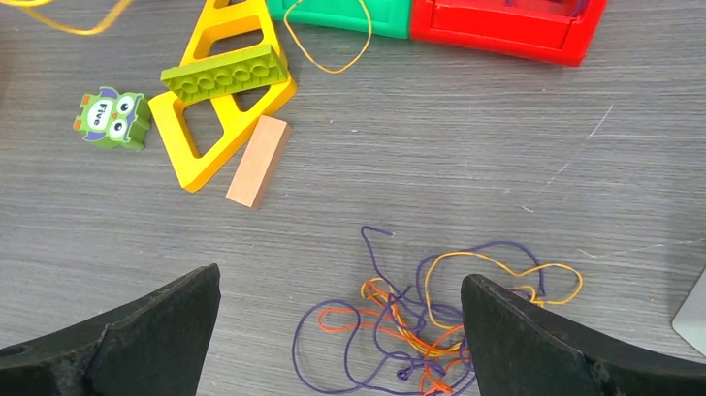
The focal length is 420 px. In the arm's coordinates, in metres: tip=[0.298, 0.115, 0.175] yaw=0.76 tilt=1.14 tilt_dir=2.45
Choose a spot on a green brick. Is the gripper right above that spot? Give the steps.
Green brick: pixel (248, 68)
Where the gripper would land: (400, 310)
Gap right in the picture ≈ -0.107 m
Gap up in the picture ≈ 0.185 m
Picture right, in the arm's axes = (cos(yaw), sin(yaw)) = (cos(0.76), sin(0.76)) = (0.725, 0.689)
Picture up, in the arm's axes = (-sin(yaw), cos(yaw)) = (-0.689, 0.725)
Move = gap right * picture right + gap up * picture up = -0.107 * (0.725, 0.689) + 0.185 * (-0.689, 0.725) = (-0.205, 0.060) m
New position = tip + move = (0.298, 0.115) + (-0.205, 0.060) = (0.093, 0.175) m
Distance to move = sqrt((-0.205)^2 + 0.060^2) = 0.214 m
Lined up (within 0.02 m)? 0.214 >= 0.02, so no
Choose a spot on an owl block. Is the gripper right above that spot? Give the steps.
Owl block: pixel (113, 118)
Where the gripper would land: (400, 310)
Gap right in the picture ≈ -0.251 m
Gap up in the picture ≈ 0.171 m
Picture right, in the arm's axes = (cos(yaw), sin(yaw)) = (cos(0.76), sin(0.76)) = (0.725, 0.689)
Picture up, in the arm's axes = (-sin(yaw), cos(yaw)) = (-0.689, 0.725)
Move = gap right * picture right + gap up * picture up = -0.251 * (0.725, 0.689) + 0.171 * (-0.689, 0.725) = (-0.300, -0.049) m
New position = tip + move = (0.298, 0.115) + (-0.300, -0.049) = (-0.002, 0.066) m
Distance to move = sqrt((-0.300)^2 + (-0.049)^2) = 0.304 m
Lined up (within 0.02 m)? 0.304 >= 0.02, so no
